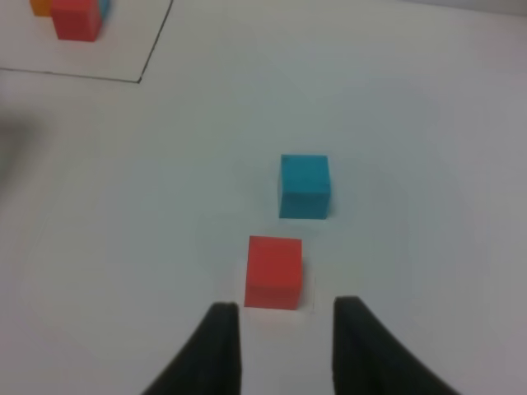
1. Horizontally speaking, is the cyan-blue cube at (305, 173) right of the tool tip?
yes
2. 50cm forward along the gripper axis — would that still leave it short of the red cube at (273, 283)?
no
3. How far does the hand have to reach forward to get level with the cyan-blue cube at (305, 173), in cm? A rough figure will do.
29cm
